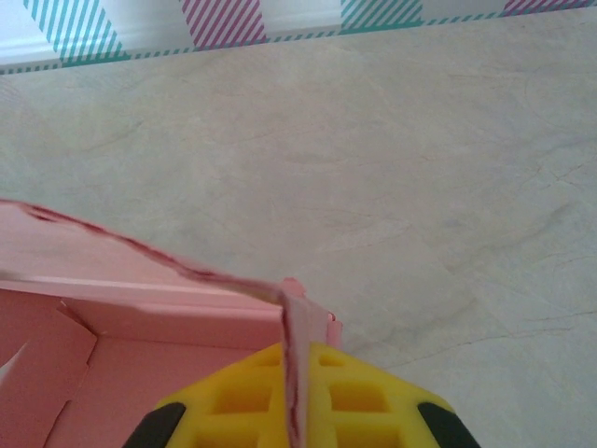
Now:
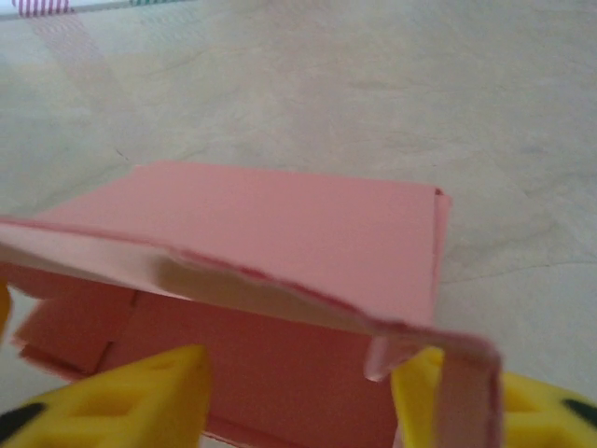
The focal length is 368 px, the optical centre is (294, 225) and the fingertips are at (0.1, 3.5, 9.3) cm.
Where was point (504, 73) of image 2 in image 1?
[425, 142]
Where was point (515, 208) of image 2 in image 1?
[440, 286]
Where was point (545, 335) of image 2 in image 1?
[470, 412]
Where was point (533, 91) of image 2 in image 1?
[450, 161]
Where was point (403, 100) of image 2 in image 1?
[338, 174]
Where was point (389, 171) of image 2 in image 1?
[329, 253]
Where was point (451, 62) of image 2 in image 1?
[379, 131]
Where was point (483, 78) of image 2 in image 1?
[408, 148]
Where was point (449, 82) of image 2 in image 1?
[378, 153]
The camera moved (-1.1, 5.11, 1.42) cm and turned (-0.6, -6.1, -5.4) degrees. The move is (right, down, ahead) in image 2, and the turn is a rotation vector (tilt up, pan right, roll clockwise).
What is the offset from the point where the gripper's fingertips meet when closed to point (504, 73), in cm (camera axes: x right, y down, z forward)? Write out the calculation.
In image 1: (425, 142)
Lens distortion: small
Without the rotation = (425, 142) rotated by (0.6, 6.1, 5.4) degrees = (479, 149)
Disparity in y = 149 − 73 = 76 px
Pixels from centre = 149 − 225 = -76 px
Depth = (focal length × move down − pixels from centre × move ahead) / disparity = (368 × 5.11 − (-76) × 1.42) / 76 = (1880.48 − (-107.92)) / 76 = 1988.4 / 76 = 26.2 cm
Right of the camera ≈ 15.2 cm
Down from the camera ≈ -11.0 cm
Offset = (right, down, depth) − fingertips = (15.2, -11.0, 26.2) − (0.1, 3.5, 9.3) = (15.1, -14.5, 16.9) cm
Between the fingers? no
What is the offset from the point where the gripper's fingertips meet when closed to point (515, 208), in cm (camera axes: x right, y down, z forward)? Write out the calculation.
In image 1: (440, 286)
Lens distortion: small
Without the rotation = (440, 286) rotated by (0.6, 6.1, 5.4) degrees = (480, 301)
Disparity in y = 301 − 208 = 93 px
Pixels from centre = 301 − 225 = 76 px
Depth = (focal length × move down − pixels from centre × move ahead) / disparity = (368 × 5.11 − 76 × 1.42) / 93 = (1880.48 − 107.92) / 93 = 1772.56 / 93 = 19.1 cm
Right of the camera ≈ 11.7 cm
Down from the camera ≈ -0.9 cm
Offset = (right, down, depth) − fingertips = (11.7, -0.9, 19.1) − (0.1, 3.5, 9.3) = (11.6, -4.4, 9.8) cm
Between the fingers? no
